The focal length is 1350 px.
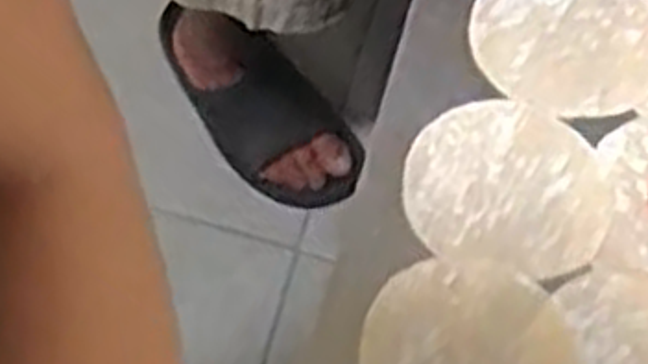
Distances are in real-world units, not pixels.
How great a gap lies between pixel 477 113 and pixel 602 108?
0.055 m

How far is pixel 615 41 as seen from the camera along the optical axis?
0.601m

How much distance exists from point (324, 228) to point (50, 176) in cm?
105.3

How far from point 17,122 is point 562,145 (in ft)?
0.997

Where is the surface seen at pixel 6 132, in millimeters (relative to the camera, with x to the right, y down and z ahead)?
(-80, -12, 335)

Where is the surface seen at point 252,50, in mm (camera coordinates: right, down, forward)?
(-77, -140, 1431)

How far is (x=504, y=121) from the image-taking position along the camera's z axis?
582mm

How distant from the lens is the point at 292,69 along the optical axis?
1.463 m

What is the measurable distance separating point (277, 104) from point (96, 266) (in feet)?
3.479

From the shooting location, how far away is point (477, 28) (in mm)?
597

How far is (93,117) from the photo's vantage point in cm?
34.4

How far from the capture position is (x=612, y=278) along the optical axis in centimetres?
55.6

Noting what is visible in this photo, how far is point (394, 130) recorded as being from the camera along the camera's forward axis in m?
0.583

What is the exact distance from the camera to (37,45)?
33.1 cm

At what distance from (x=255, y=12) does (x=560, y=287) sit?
612mm

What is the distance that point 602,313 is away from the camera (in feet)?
1.801

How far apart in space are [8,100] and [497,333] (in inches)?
10.65

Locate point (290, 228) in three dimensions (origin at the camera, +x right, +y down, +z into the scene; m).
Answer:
(-0.034, 0.047, 1.391)
